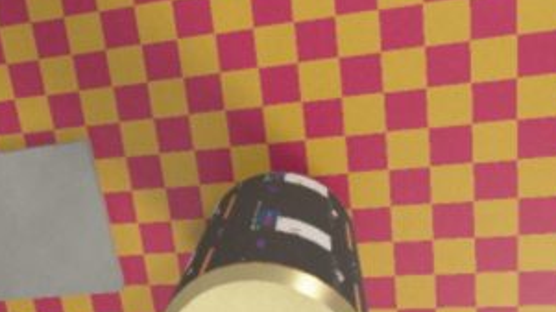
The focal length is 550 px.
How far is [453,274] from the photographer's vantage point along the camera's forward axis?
0.286 meters

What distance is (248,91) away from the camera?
268mm

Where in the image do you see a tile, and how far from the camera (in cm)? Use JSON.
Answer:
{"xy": [36, 222], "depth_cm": 28.8}

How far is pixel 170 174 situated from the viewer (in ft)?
0.923

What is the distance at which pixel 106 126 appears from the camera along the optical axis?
0.277 metres

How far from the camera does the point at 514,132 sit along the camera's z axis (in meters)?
0.266
